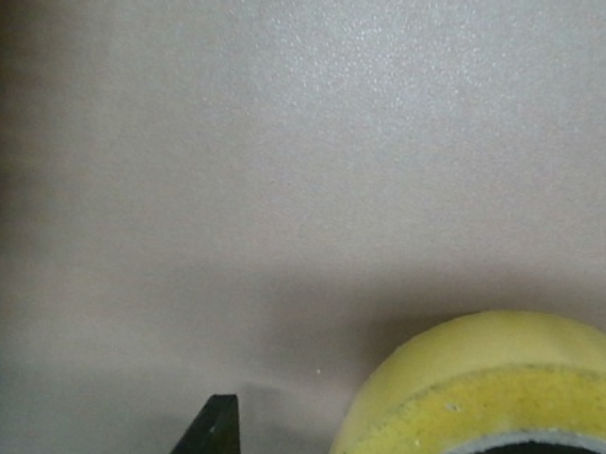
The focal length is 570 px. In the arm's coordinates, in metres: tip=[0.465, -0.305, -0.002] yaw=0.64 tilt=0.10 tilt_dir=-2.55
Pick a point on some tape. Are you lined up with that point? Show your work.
Tape: at (487, 380)
Spot straight below the gripper: (345, 421)
Offset right in the picture ≈ 0.037 m
Offset up in the picture ≈ 0.032 m
Picture right, in the arm's axes = (cos(yaw), sin(yaw)) = (cos(0.64), sin(0.64)) = (0.802, 0.597)
Picture up, in the arm's axes = (-sin(yaw), cos(yaw)) = (-0.597, 0.802)
Move = offset right × picture right + offset up × picture up = 0.037 × (0.802, 0.597) + 0.032 × (-0.597, 0.802) = (0.011, 0.048) m
New position = tip + move = (0.465, -0.305) + (0.011, 0.048) = (0.476, -0.257) m
Distance to move = √(0.011² + 0.048²) = 0.049 m
Lined up (within 0.02 m)? 0.049 ≥ 0.02, so no
